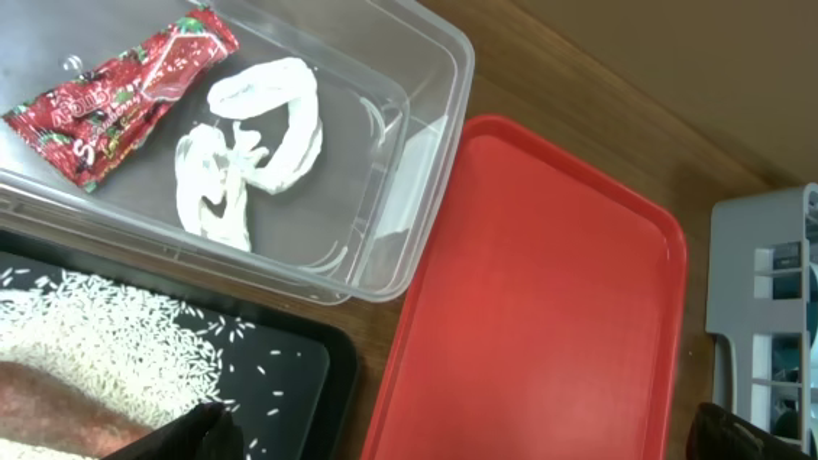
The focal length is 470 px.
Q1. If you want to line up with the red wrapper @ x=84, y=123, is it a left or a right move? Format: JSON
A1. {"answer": "left"}

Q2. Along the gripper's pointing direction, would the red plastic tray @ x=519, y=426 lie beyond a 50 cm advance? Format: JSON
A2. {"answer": false}

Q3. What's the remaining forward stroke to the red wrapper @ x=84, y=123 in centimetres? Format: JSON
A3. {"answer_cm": 21.0}

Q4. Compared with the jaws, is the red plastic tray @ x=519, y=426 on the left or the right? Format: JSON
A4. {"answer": "right"}

